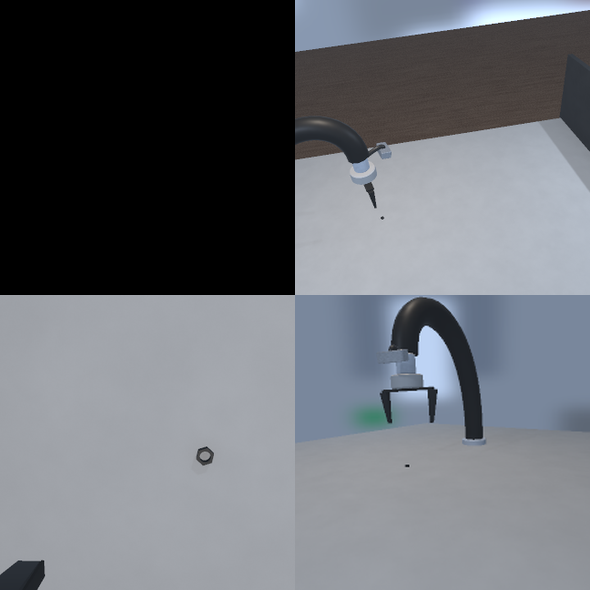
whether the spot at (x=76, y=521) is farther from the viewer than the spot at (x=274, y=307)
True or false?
True
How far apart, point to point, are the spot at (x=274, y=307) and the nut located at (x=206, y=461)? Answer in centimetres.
The spot at (x=274, y=307) and the nut located at (x=206, y=461) are 9.7 centimetres apart.
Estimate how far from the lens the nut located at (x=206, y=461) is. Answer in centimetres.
The estimated depth of the nut located at (x=206, y=461) from the camera is 24.9 centimetres.
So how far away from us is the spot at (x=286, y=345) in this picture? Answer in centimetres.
Measured from the camera, the spot at (x=286, y=345) is 23.5 centimetres away.
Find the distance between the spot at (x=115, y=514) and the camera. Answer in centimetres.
The camera sees the spot at (x=115, y=514) at a depth of 26.6 centimetres.
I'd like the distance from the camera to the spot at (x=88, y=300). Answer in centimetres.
The picture puts the spot at (x=88, y=300) at a depth of 23.9 centimetres.
